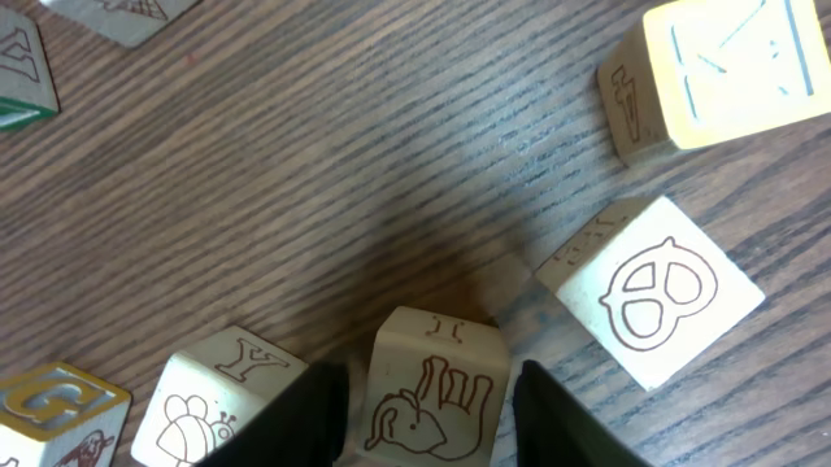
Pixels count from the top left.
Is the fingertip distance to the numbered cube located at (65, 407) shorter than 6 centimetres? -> nope
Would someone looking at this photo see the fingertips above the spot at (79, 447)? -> yep
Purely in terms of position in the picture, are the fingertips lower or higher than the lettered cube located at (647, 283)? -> lower
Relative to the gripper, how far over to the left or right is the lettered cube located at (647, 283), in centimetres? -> right: 5
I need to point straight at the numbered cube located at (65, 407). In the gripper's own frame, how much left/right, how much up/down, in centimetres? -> left: 10; down: 3
